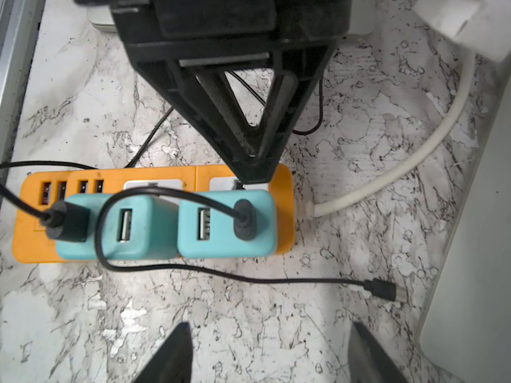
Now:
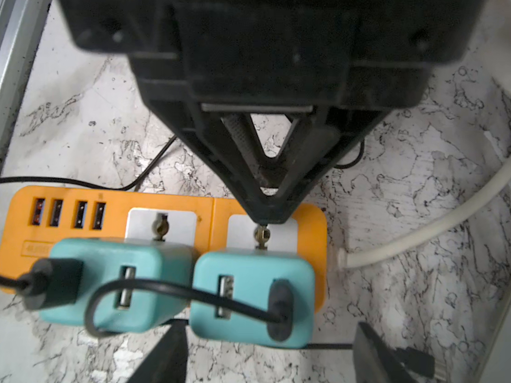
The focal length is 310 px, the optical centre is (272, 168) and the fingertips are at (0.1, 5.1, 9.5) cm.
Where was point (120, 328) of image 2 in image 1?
[123, 256]
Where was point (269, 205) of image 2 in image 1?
[253, 164]
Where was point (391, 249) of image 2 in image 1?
[353, 196]
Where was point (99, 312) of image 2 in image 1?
[105, 243]
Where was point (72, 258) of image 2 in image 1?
[81, 205]
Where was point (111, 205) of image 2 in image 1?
[108, 181]
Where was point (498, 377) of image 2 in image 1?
[449, 292]
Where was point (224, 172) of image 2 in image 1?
[208, 132]
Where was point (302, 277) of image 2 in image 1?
[264, 201]
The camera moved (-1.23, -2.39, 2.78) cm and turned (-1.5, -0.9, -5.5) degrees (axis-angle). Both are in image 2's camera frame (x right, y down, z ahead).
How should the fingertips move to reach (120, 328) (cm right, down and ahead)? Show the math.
In image 1: (123, 256)
Lens distortion: small
Without the rotation = (123, 256) rotated by (1.5, 0.9, 5.5) degrees = (123, 232)
Parallax in y = 232 - 328 = -96 px
Pixels from centre = 232 - 168 = 64 px
Depth = (focal length · move down - pixels from centre · move ahead) / parallax = (310 · (-2.39) - 64 · 2.78) / (-96) = (-740.9 - 177.92) / (-96) = -918.82 / (-96) = 9.6 cm
Right of the camera ≈ -4.7 cm
Down from the camera ≈ 4.6 cm
From the fingertips = (right, down, depth) - fingertips = (-4.7, 4.6, 9.6) - (0.1, 5.1, 9.5) = (-4.8, -0.5, 0.1) cm
Between the fingers? maybe
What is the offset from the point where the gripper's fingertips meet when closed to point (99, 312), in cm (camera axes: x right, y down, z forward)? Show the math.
In image 1: (105, 243)
Lens distortion: small
Without the rotation = (105, 243) rotated by (1.5, 0.9, 5.5) degrees = (106, 218)
Parallax in y = 218 - 312 = -94 px
Pixels from centre = 218 - 168 = 50 px
Depth = (focal length · move down - pixels from centre · move ahead) / parallax = (310 · (-2.39) - 50 · 2.78) / (-94) = (-740.9 - 139) / (-94) = -879.9 / (-94) = 9.4 cm
Right of the camera ≈ -5.2 cm
Down from the camera ≈ 4.1 cm
From the fingertips = (right, down, depth) - fingertips = (-5.2, 4.1, 9.4) - (0.1, 5.1, 9.5) = (-5.3, -1.0, -0.1) cm
Between the fingers? no
